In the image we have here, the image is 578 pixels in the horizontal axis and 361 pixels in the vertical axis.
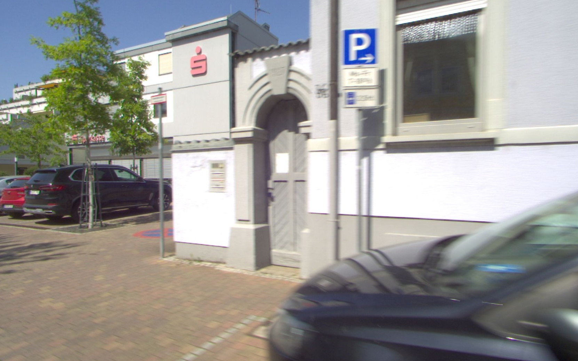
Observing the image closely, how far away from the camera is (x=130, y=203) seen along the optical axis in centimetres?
1221

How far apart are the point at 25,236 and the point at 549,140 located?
33.5 feet

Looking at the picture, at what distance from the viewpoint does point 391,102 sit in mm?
4152

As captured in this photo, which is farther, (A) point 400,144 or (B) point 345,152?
(B) point 345,152

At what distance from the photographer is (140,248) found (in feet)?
21.9

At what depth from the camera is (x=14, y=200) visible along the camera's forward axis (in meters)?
11.6

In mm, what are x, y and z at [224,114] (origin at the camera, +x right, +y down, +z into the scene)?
(-3581, -3543, 19192)

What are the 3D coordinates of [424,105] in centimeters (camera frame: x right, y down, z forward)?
(334, -177, 840)

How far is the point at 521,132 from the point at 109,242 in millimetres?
7433

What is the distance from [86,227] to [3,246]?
93.4 inches

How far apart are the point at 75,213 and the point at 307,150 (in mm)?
8899

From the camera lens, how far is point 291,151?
5.37 m

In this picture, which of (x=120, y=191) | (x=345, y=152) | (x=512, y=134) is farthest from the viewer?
(x=120, y=191)

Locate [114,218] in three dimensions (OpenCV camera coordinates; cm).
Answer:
(-571, 120, 1133)

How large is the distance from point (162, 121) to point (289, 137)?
19.2 m

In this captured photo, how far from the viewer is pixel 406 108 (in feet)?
14.1

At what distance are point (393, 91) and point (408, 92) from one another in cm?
38

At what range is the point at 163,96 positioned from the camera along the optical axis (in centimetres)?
604

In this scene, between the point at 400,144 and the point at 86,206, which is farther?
the point at 86,206

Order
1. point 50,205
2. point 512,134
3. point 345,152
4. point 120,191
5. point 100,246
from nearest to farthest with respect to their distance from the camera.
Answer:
1. point 512,134
2. point 345,152
3. point 100,246
4. point 50,205
5. point 120,191

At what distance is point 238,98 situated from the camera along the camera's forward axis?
5443 mm

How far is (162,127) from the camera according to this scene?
2170cm

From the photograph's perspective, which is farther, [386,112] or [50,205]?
[50,205]
